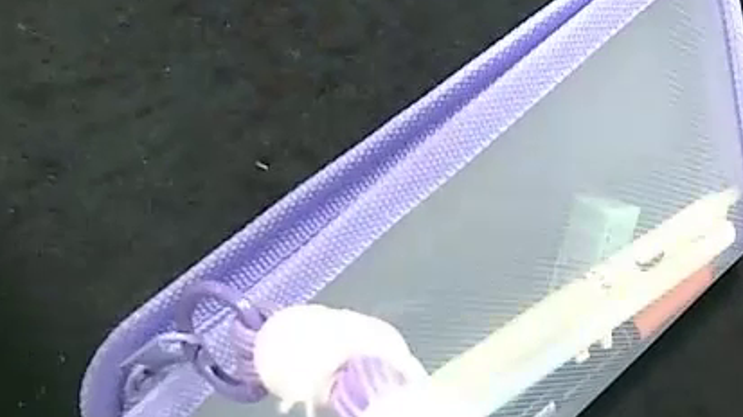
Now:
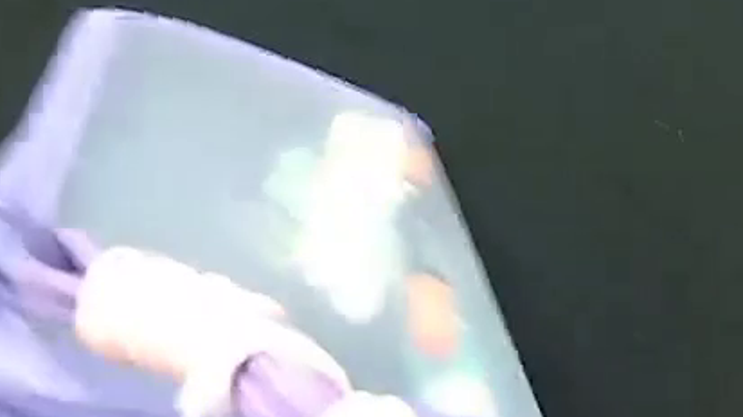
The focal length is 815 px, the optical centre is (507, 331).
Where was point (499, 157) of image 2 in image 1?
out of view
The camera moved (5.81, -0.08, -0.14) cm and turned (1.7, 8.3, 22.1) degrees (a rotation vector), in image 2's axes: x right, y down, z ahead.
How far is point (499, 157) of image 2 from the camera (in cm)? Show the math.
Match in image 1: out of view, so can't triangulate
Estimated depth ≈ 35.0 cm
